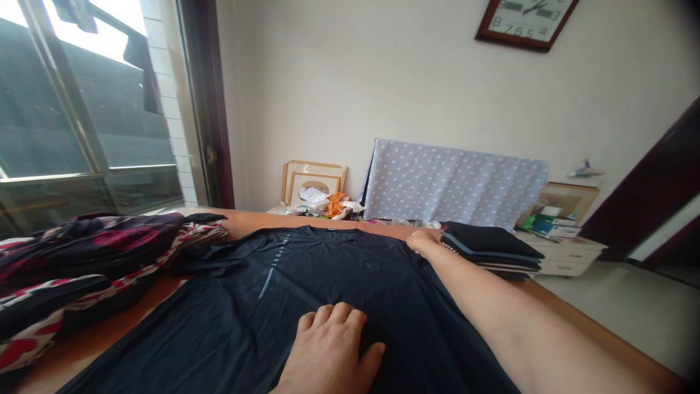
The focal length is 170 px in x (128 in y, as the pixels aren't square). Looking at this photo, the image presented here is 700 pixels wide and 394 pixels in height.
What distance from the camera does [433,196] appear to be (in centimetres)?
130.4

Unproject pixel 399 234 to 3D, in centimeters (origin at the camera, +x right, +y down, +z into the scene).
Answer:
(17.7, 16.0, 64.0)

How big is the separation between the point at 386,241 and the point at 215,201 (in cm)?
126.7

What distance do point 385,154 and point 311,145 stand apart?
544 mm

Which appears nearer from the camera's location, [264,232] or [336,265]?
[336,265]

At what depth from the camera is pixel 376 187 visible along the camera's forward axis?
121.6 cm

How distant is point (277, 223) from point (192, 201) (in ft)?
3.778

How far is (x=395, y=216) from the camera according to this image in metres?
1.371

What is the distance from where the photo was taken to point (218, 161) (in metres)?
1.126

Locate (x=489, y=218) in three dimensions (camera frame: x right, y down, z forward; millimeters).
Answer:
(1147, 187, 1454)

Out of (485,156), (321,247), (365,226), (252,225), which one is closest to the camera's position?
(321,247)

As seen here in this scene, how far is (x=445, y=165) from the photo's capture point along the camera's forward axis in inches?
47.35

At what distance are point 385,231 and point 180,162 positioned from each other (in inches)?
55.98

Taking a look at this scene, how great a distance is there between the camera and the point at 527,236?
1.520 m

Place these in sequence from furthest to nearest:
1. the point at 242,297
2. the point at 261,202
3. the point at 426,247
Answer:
the point at 261,202
the point at 426,247
the point at 242,297

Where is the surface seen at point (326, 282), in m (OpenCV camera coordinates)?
(-0.055, 0.232, 0.378)

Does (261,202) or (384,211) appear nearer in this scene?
(384,211)

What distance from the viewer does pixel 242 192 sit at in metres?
1.506

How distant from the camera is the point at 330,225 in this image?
66.9 centimetres

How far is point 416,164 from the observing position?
1.187 meters

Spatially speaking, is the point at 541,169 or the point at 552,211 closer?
the point at 541,169

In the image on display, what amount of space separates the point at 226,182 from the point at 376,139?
1083 millimetres

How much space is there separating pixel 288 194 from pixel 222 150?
583 mm
